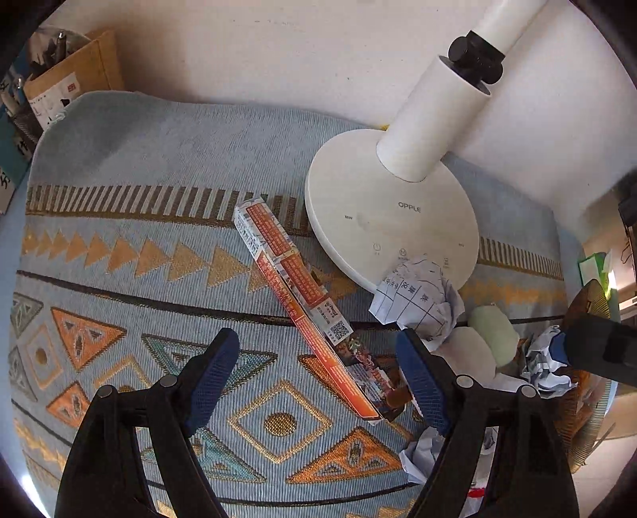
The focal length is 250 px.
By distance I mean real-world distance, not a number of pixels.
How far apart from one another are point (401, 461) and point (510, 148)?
334 millimetres

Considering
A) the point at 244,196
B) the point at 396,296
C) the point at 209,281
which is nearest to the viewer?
the point at 396,296

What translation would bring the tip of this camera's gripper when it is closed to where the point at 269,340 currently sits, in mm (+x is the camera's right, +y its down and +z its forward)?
(-27, 9, 8)

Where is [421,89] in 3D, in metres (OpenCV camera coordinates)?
(0.069, -0.114, 0.117)

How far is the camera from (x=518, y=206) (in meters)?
0.247

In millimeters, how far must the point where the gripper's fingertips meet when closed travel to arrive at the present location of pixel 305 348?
19

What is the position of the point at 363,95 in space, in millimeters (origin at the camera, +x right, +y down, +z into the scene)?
(45, -159, 186)

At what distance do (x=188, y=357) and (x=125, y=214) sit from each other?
0.116 metres

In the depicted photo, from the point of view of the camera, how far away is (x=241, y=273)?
14.7 centimetres

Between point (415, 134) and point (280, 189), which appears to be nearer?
point (415, 134)

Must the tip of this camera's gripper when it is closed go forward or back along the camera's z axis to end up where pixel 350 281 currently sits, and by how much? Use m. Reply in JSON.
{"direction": "forward", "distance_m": 0.031}

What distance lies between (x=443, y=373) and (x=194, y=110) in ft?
0.879

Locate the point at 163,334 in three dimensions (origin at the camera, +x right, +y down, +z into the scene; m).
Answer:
(-0.093, 0.042, 0.124)

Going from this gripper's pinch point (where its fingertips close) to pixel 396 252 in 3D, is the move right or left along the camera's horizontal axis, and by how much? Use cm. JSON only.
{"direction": "right", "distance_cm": 5.4}

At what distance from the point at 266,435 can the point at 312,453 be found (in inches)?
1.24

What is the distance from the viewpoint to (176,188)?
0.509 feet

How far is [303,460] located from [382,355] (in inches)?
3.43

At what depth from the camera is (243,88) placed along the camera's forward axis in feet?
0.593

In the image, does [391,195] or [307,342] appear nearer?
[307,342]

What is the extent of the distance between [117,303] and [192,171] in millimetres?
112

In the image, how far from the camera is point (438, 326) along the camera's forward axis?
122 mm

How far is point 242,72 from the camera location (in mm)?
163

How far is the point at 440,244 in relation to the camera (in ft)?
0.553

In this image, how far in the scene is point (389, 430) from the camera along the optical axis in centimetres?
13.3

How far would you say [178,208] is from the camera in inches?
5.95

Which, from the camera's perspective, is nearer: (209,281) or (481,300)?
(209,281)

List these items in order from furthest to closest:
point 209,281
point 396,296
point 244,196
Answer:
1. point 244,196
2. point 209,281
3. point 396,296
